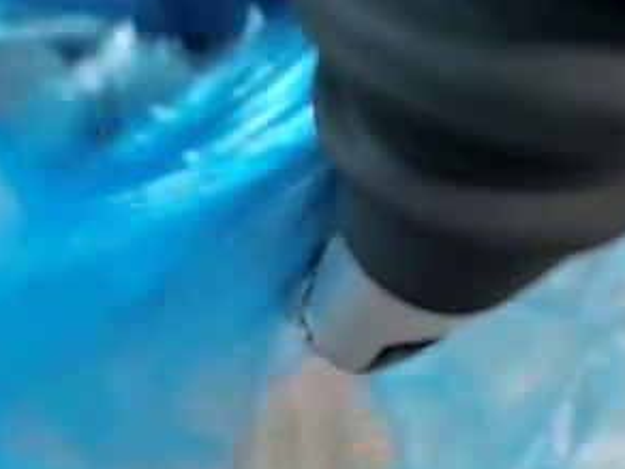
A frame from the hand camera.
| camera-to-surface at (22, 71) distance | 5.0 in |
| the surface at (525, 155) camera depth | 2.8 in |
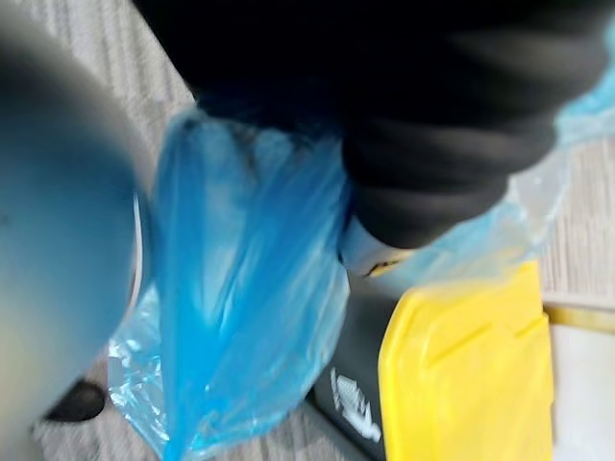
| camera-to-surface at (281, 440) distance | 26.2 in |
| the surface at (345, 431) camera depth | 16.9 in |
